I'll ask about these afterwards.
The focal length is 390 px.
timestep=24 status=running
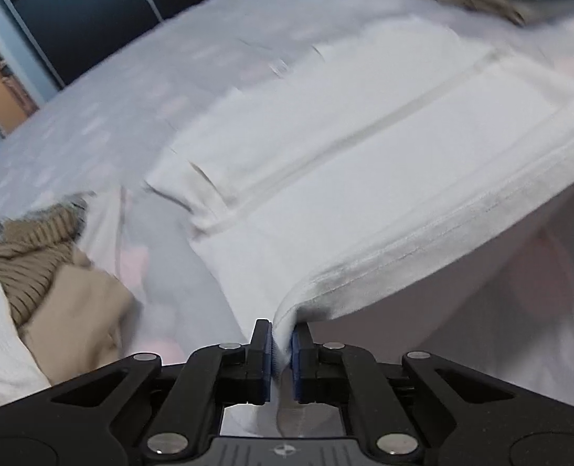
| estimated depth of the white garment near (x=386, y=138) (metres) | 0.429 |
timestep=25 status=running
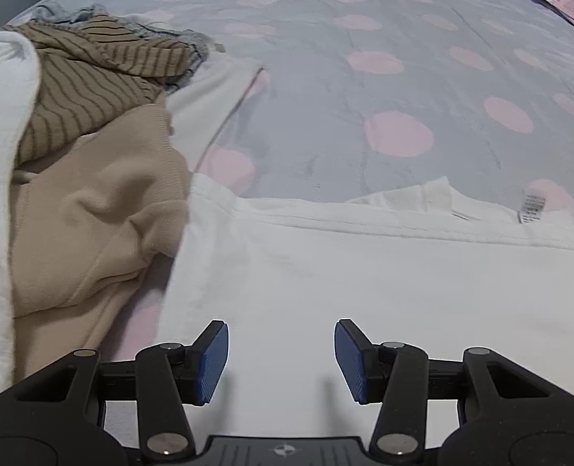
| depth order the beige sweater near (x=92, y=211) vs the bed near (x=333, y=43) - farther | bed |
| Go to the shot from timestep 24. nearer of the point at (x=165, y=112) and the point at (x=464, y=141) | point at (x=464, y=141) |
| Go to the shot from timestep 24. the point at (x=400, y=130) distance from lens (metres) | 0.430 |
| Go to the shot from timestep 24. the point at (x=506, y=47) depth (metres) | 0.488 |
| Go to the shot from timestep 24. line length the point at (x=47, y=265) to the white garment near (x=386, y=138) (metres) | 0.420 |
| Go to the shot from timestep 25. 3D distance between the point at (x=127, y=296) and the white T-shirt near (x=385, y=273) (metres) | 0.167 |
